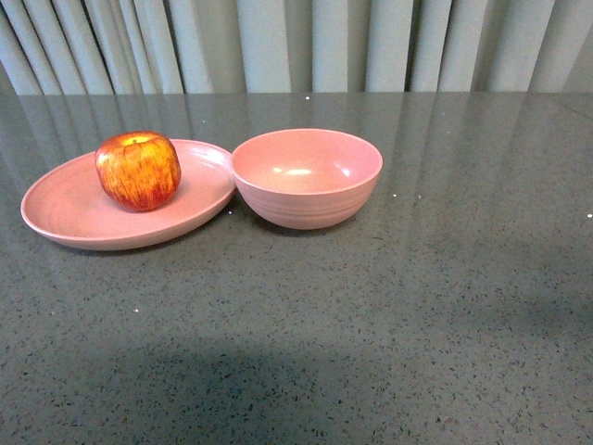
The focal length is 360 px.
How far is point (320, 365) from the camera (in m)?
0.22
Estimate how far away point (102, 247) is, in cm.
30.9
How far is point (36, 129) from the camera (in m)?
0.59
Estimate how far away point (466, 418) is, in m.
0.19
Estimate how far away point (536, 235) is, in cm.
32.1
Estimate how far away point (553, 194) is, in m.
0.38
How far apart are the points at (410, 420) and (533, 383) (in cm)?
7.8
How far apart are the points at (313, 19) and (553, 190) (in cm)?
48.6
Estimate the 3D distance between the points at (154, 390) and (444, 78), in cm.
71.7
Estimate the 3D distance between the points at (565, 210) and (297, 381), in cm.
31.9
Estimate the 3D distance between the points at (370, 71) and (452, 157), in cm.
29.6
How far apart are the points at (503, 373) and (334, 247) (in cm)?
14.7
